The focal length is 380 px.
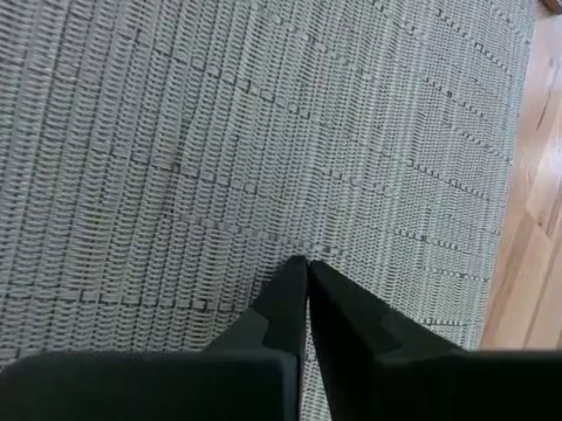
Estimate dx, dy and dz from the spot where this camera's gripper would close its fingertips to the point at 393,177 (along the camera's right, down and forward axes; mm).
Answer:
(31, -32, 23)

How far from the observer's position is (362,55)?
11.9 centimetres

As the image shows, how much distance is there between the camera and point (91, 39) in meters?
0.075

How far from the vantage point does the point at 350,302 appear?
77 millimetres

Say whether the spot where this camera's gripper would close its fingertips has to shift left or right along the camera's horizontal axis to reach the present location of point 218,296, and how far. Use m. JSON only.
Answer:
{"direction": "left", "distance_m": 0.025}

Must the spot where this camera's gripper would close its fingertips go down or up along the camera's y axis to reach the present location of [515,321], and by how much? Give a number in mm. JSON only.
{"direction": "down", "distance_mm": 36}

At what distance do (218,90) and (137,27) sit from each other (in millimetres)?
21

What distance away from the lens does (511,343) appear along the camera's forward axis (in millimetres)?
193

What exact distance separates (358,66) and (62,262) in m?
0.099

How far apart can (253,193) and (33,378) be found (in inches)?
2.78

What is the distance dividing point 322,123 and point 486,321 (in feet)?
0.433

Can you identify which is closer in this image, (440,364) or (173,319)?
(440,364)

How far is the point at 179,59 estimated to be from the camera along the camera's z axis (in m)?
0.084

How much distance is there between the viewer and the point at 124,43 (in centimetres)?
7.8

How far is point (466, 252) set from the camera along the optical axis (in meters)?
0.162

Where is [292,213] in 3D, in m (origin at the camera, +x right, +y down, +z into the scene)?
(0.003, 0.001, 0.109)

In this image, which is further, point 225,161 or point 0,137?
point 225,161

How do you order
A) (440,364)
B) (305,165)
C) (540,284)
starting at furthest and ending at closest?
1. (540,284)
2. (305,165)
3. (440,364)

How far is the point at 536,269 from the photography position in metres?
0.197

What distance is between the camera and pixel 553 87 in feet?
0.602

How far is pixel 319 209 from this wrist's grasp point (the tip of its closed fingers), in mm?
22

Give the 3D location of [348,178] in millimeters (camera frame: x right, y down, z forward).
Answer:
(21, -10, 121)

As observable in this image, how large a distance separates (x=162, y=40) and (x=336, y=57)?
0.176 ft

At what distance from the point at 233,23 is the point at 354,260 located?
0.079m

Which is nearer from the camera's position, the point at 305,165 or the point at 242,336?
the point at 242,336

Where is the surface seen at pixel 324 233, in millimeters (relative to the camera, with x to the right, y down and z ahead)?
(14, 7, 118)

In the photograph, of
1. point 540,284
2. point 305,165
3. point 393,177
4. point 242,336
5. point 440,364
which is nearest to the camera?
point 440,364
